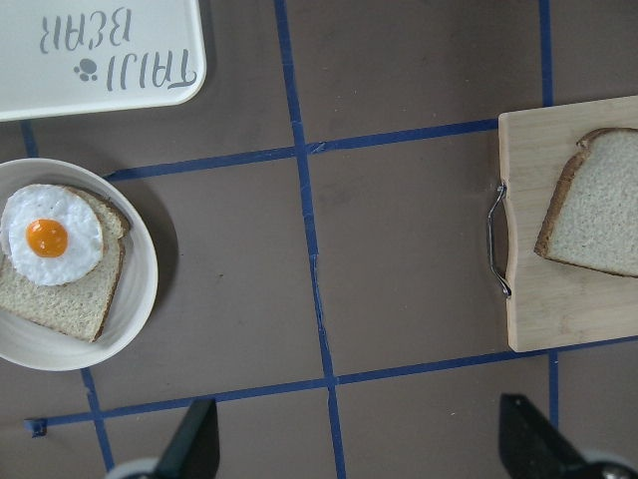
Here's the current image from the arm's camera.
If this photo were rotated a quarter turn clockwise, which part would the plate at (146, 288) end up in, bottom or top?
top
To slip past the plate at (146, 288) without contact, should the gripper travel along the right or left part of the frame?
right
